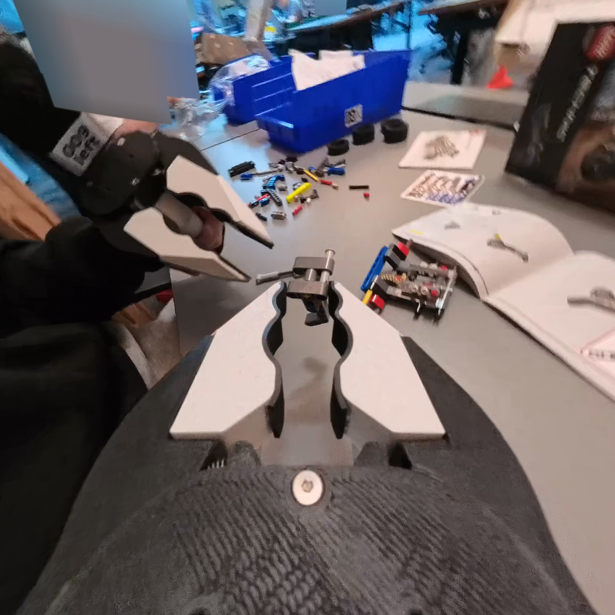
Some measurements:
In this image, point (x=573, y=181) is behind point (x=587, y=290) by roughly 7.0 cm.
In this image, point (x=291, y=16) is behind point (x=602, y=144) by roughly 353.1 cm.
In this image, point (x=461, y=204) is behind point (x=567, y=407) by roughly 15.7 cm.
Point (x=423, y=300) sits 22.2 cm from the camera.
Measured in 3D, the distance from point (x=602, y=144) to point (x=573, y=181) is 3.7 cm.
